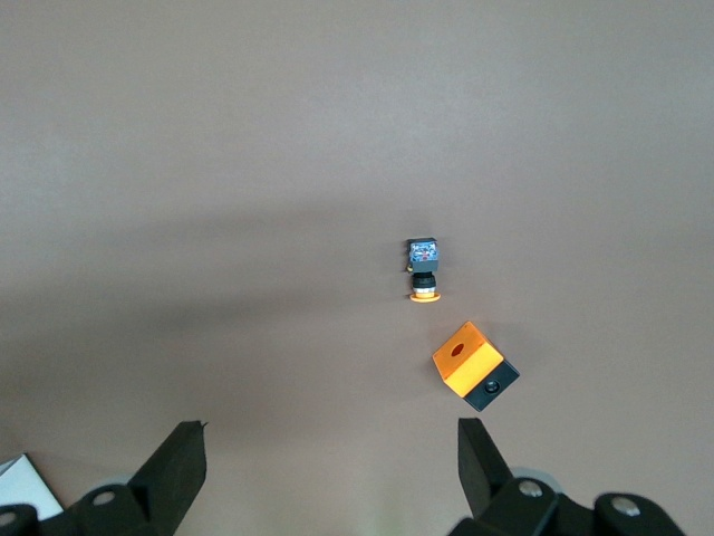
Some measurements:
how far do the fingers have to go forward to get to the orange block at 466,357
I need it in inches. About 13.8 in
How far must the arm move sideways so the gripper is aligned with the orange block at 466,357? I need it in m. 0.144 m to the right
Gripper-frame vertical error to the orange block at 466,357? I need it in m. 0.088 m down
